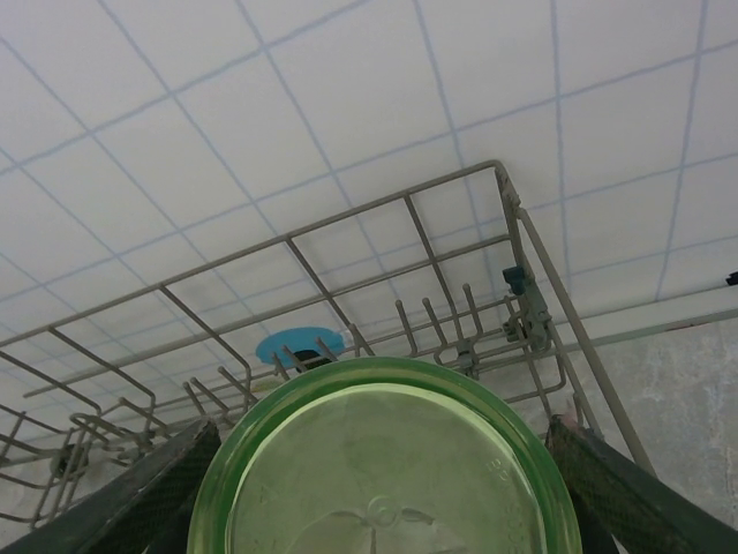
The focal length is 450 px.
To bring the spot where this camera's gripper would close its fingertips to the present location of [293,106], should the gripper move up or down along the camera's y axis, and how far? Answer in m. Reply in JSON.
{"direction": "up", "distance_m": 0.134}

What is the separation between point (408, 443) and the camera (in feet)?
0.276

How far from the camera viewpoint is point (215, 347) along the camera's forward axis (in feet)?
1.417

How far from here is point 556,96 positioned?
0.257m

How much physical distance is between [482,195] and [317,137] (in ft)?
0.382

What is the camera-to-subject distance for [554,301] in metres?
0.379

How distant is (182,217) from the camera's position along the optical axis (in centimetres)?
31.9

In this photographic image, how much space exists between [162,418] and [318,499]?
1.495ft

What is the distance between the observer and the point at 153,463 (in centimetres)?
7.0

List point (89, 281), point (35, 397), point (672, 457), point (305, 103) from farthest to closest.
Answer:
1. point (35, 397)
2. point (89, 281)
3. point (672, 457)
4. point (305, 103)

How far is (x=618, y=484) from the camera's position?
2.46 inches

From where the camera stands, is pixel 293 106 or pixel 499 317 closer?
pixel 293 106

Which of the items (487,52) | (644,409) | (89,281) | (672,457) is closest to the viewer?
(487,52)

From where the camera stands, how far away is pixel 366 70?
247mm

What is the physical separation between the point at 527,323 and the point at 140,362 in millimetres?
367

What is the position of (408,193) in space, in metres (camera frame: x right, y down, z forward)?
(0.023, -0.056, 0.298)

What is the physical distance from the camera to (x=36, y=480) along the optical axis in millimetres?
492

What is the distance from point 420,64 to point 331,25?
0.051 m

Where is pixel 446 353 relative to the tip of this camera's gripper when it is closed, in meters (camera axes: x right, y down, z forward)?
(0.058, 0.027, 0.275)

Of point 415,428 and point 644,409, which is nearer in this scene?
point 415,428

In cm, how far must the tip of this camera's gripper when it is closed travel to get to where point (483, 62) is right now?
22.0

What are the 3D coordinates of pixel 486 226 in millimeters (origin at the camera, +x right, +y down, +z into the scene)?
(81, -37, 326)

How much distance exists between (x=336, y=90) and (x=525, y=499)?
0.233 m

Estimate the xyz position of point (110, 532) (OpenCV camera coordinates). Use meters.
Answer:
(-0.032, 0.031, 0.055)

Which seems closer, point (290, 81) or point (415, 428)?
point (415, 428)

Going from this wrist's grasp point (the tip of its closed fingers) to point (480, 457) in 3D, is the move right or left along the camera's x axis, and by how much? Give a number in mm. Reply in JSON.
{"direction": "right", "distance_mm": 17}

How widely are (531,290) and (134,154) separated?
27.0 cm
